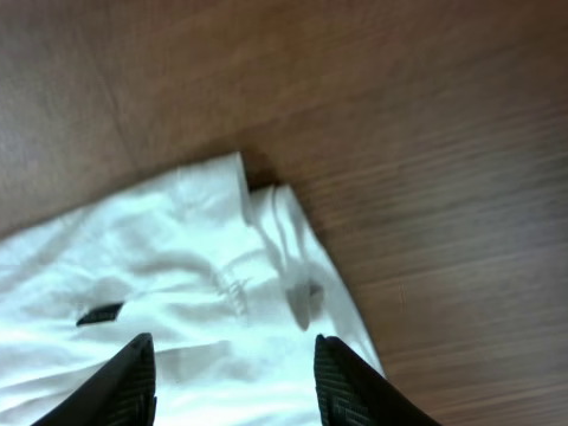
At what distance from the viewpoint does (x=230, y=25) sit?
0.414 feet

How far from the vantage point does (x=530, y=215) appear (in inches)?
6.45

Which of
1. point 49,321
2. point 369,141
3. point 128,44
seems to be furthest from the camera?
point 49,321

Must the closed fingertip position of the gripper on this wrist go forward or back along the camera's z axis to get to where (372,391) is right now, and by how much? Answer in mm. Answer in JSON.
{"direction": "back", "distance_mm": 28}

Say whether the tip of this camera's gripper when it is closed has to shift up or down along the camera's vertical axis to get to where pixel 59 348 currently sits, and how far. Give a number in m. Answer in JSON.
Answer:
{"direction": "down", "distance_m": 0.032}

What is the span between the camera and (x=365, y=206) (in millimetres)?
157

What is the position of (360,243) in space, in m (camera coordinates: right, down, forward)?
(0.031, 0.012, 0.163)

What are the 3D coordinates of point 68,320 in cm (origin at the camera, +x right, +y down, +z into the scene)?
(-10.2, 5.1, 17.1)

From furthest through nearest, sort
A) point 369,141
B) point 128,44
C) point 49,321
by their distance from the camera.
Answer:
1. point 49,321
2. point 369,141
3. point 128,44

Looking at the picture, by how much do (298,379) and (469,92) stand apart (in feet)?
0.485

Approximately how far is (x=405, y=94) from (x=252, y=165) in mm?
60

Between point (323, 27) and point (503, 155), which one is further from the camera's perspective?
point (503, 155)

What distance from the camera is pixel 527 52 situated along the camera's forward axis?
0.138m

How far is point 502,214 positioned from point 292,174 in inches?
3.39

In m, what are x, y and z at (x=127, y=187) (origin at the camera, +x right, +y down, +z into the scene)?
(-0.062, -0.010, 0.147)

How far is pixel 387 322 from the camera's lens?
0.182 meters

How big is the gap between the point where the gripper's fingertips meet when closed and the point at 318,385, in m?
0.020

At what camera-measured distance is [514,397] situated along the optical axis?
0.207 metres

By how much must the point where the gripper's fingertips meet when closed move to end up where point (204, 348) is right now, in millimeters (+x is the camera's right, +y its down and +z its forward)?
(-28, 31, 88)

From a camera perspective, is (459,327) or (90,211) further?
(459,327)

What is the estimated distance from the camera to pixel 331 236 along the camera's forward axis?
0.161 meters

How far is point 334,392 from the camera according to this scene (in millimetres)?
80

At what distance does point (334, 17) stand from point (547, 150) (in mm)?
94

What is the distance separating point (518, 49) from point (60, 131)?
16.4 cm

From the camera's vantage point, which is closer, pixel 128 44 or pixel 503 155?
pixel 128 44

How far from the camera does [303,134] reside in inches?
5.63
